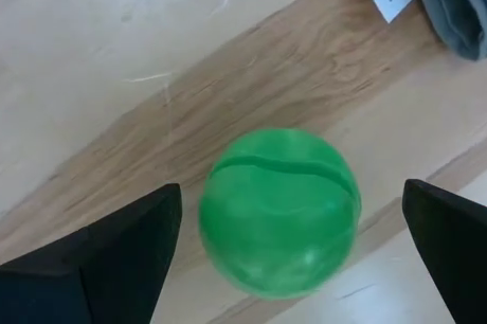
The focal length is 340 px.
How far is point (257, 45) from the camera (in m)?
0.12
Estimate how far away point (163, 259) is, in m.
0.09
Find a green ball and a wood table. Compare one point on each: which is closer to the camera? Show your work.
Green ball: at (278, 211), depth ≈ 8.8 cm
Wood table: at (46, 69), depth ≈ 11.0 cm
Compare the depths: 8.8 < 11.0
Closer to the camera: green ball
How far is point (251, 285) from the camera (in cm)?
9.0
